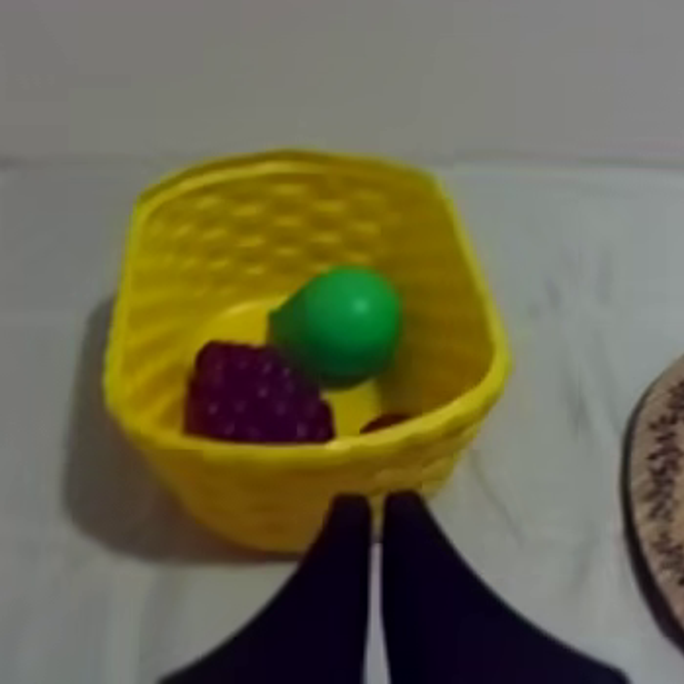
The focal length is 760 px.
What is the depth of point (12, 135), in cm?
66.8
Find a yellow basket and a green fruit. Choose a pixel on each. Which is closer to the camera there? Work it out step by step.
Yellow basket: at (247, 223), depth ≈ 50.4 cm
Green fruit: at (335, 327), depth ≈ 45.4 cm
Depths: 45.4 < 50.4
Closer to the camera: green fruit
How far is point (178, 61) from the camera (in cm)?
63.1
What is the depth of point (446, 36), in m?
0.623
